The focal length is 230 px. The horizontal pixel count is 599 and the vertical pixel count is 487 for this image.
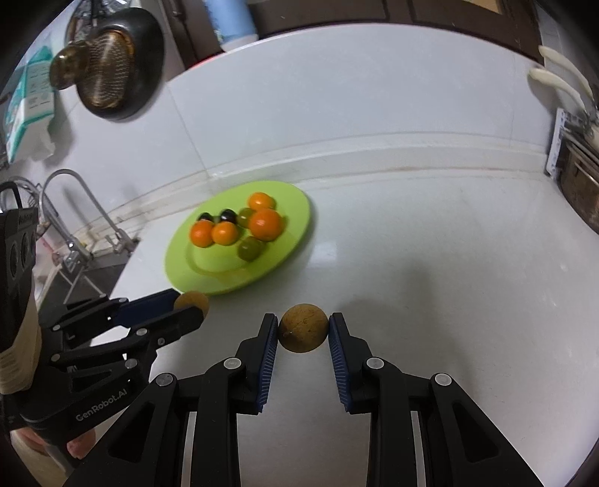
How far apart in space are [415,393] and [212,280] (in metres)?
0.237

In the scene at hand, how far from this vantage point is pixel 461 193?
27.2 centimetres

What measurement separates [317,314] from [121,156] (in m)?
0.503

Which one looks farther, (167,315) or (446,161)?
(446,161)

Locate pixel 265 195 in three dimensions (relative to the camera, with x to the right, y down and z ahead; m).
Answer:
(-0.053, -0.088, 0.311)

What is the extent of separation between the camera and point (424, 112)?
0.268 metres

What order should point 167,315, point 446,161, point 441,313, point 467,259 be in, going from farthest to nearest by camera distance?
point 446,161 → point 467,259 → point 441,313 → point 167,315

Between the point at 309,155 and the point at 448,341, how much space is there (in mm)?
318

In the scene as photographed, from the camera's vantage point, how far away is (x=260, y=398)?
0.067 m

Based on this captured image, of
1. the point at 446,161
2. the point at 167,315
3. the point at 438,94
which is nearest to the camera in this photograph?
the point at 167,315

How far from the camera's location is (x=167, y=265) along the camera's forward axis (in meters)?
0.281

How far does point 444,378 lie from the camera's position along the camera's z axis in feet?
0.203

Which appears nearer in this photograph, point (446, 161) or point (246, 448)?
point (246, 448)

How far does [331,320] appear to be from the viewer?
4.30 inches

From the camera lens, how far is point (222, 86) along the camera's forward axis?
0.258 meters

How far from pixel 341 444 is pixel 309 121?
15.21 inches

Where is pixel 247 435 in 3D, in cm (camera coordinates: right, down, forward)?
(-4.5, 14.3, 14.2)

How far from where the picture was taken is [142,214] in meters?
0.435

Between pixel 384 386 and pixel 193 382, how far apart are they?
67 mm

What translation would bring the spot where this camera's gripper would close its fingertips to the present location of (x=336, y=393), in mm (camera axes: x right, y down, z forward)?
(25, 68, 26)

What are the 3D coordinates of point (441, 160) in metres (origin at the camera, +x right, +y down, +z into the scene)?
(0.232, -0.164, 0.310)

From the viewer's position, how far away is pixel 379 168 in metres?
0.339

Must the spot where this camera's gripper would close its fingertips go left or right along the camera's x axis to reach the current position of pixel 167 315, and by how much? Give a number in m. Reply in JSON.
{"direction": "left", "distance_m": 0.087}

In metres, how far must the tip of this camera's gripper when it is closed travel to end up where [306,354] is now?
0.070

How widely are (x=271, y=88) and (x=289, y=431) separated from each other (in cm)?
40.0

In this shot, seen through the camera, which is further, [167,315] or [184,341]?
[184,341]

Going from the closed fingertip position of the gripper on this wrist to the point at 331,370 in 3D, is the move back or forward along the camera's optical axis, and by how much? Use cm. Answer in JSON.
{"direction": "forward", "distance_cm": 4.0}
